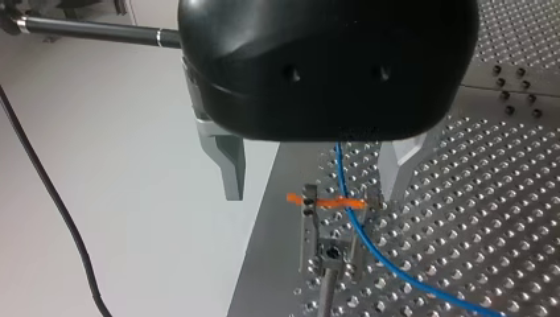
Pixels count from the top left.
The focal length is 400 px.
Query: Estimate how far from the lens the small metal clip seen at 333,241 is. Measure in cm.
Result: 20.5
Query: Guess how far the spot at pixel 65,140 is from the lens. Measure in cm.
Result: 145.1
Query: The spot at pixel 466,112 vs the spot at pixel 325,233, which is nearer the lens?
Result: spot at pixel 325,233
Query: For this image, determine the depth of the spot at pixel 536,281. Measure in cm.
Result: 32.2
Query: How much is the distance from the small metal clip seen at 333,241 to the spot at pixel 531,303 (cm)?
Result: 20.6
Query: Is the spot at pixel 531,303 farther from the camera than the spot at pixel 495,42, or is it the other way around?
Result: spot at pixel 495,42
